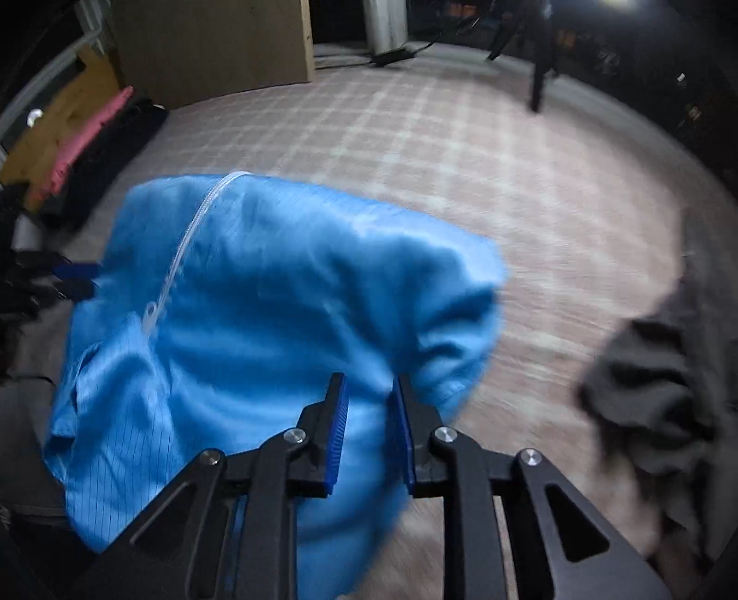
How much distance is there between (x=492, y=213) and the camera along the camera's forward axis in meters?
0.167

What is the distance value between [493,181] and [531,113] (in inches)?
6.24

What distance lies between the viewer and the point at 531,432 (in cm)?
11.4

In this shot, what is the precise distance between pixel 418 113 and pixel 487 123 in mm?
68

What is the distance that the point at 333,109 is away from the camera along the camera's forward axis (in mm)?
246

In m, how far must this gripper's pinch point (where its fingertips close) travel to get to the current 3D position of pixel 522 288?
0.100

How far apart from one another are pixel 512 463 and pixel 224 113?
1.544 ft

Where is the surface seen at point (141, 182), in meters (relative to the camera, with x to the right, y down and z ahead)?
(-0.305, -0.171, 0.259)

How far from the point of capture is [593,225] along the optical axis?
0.156 meters

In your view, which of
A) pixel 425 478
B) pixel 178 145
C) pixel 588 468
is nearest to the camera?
pixel 425 478

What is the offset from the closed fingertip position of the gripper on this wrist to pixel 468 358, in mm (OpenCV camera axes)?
(40, -16, -18)

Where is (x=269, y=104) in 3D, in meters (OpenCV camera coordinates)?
(-0.128, -0.264, 0.279)

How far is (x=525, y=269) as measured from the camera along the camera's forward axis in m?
0.149

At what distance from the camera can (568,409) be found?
115mm

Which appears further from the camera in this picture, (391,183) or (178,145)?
(178,145)

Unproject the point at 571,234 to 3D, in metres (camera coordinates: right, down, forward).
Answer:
(0.140, -0.052, 0.155)

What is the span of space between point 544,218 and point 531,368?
0.107 meters

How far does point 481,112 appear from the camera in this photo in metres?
0.222

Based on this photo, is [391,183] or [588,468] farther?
[391,183]

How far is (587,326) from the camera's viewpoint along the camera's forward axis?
130 mm

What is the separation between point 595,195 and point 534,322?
14.9 cm

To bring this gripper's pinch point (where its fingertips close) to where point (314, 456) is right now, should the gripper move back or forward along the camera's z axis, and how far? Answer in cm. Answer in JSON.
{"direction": "back", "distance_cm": 5.8}

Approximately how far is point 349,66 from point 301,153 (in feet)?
0.802

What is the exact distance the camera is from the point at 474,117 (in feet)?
0.716

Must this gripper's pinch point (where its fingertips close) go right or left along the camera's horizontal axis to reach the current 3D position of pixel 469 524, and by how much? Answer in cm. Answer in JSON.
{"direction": "right", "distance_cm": 2.0}

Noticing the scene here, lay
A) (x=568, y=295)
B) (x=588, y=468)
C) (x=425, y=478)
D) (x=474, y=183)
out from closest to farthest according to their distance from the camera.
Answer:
(x=425, y=478) < (x=588, y=468) < (x=568, y=295) < (x=474, y=183)

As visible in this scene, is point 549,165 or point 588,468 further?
point 549,165
